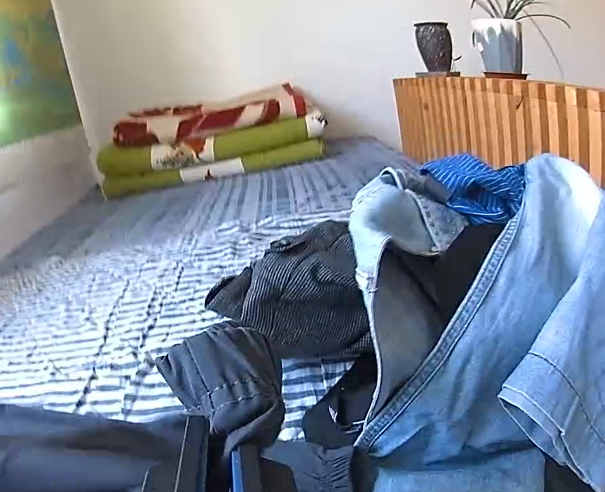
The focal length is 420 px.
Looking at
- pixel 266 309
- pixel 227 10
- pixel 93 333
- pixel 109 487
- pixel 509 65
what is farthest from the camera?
pixel 227 10

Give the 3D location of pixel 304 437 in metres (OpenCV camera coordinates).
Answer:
(0.005, 0.153, 0.317)

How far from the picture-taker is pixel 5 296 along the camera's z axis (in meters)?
0.769

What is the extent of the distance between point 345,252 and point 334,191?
0.675 metres

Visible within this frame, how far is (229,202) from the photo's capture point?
112.5cm

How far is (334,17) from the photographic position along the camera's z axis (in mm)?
1782

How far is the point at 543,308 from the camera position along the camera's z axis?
0.264 metres

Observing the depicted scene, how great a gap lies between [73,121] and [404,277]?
1.933 metres

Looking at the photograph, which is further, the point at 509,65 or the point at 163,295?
the point at 509,65

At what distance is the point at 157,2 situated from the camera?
5.521ft

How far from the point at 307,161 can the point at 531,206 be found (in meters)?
1.230

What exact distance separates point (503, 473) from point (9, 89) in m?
1.735

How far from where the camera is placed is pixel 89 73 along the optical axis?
174.3cm

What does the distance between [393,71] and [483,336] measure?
6.086 feet

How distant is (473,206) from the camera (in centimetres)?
33.2

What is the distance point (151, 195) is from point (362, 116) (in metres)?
1.040

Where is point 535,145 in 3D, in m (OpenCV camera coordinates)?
(0.460, -0.209, 0.722)

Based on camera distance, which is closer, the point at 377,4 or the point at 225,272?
the point at 225,272

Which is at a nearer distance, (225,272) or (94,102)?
(225,272)

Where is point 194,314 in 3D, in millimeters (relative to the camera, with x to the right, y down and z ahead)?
(-150, 95, 570)

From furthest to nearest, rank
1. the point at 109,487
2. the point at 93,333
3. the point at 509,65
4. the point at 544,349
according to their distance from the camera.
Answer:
the point at 509,65 → the point at 93,333 → the point at 544,349 → the point at 109,487

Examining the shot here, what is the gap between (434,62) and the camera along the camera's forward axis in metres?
1.338

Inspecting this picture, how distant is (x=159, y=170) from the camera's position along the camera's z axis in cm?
150.0
